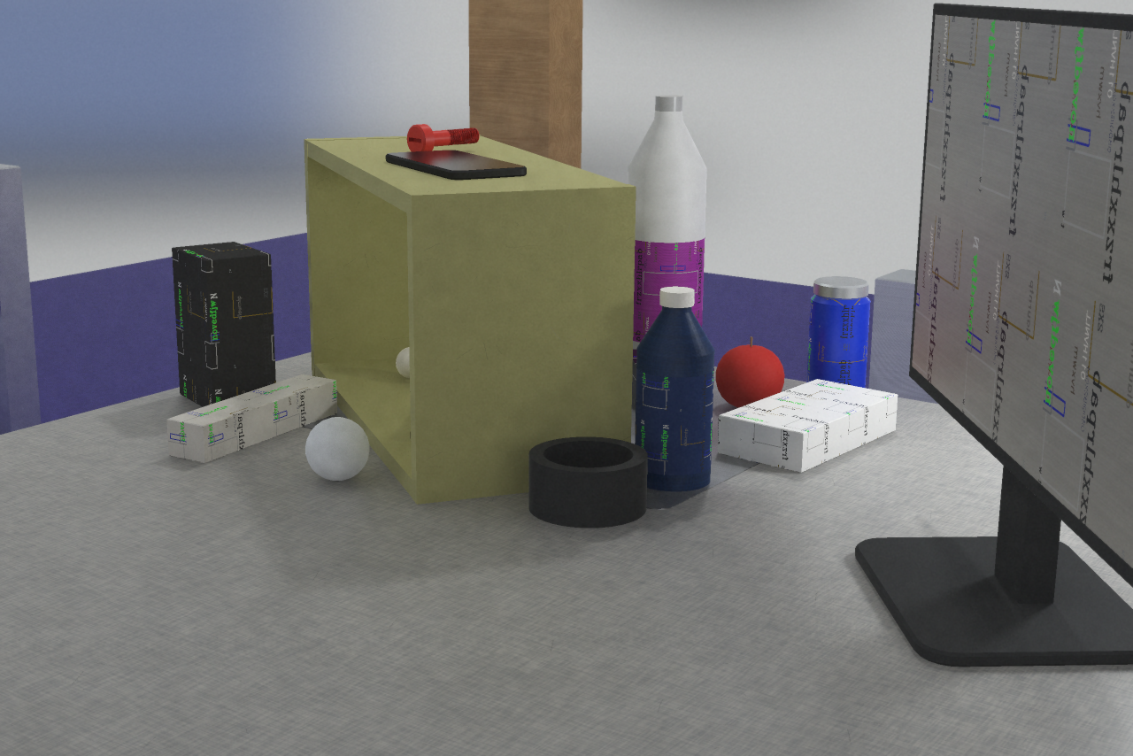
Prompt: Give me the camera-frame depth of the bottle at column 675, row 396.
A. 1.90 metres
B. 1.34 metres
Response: B.

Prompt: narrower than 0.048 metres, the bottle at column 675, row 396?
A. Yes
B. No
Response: B.

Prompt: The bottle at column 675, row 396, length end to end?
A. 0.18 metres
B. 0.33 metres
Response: A.

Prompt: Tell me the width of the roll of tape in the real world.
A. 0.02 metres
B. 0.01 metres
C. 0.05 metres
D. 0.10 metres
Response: D.

